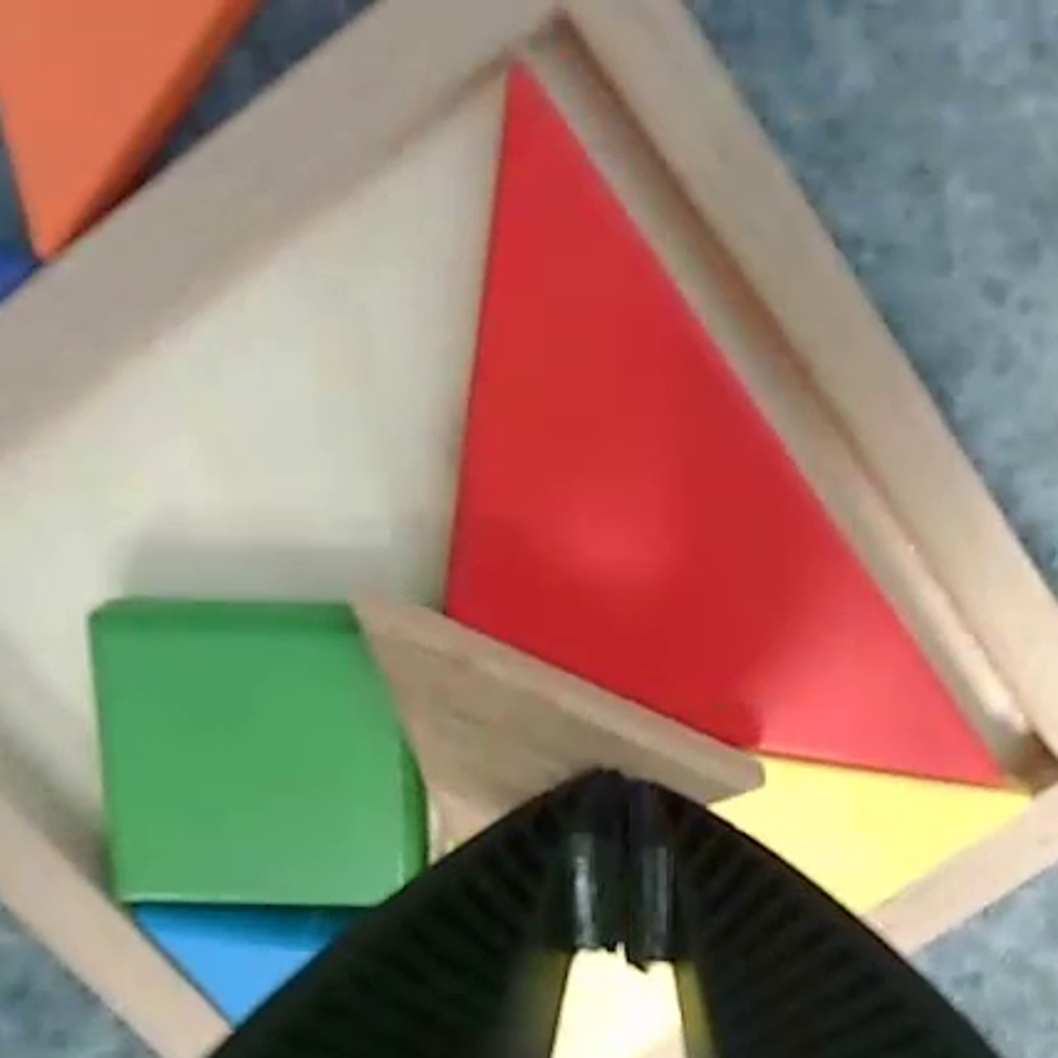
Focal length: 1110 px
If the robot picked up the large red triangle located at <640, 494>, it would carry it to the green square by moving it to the left in the frame.
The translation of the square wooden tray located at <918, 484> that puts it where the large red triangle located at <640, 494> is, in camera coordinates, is 3.1 centimetres left, 0.1 centimetres down and 0.4 centimetres back.
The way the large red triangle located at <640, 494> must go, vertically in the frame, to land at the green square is down.
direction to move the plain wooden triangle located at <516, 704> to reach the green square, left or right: left
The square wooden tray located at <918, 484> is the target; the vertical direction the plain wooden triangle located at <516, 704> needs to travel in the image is up.
